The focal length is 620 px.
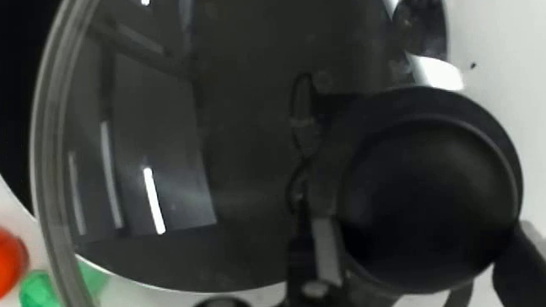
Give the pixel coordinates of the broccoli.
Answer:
[41,302]

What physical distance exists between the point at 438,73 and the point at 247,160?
0.239 ft

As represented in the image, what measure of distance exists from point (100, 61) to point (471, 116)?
0.127 metres

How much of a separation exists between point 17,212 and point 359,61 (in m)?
0.318

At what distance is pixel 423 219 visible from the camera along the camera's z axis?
0.157 meters

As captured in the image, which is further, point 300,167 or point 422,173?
point 300,167

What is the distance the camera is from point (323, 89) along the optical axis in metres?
0.215

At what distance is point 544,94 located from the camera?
41.3 cm

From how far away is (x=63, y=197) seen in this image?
22.0 cm

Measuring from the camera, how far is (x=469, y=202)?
6.13 inches

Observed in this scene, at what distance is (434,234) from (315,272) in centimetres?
3.7

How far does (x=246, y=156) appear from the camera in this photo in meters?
0.220

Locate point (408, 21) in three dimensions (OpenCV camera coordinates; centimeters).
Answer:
(4.6, -4.5, 21.3)

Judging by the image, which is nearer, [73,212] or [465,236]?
[465,236]

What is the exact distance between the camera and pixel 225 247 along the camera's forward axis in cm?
22.3

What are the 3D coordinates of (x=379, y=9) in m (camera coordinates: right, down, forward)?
(0.037, -0.049, 0.214)

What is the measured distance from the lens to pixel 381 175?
15.8 centimetres
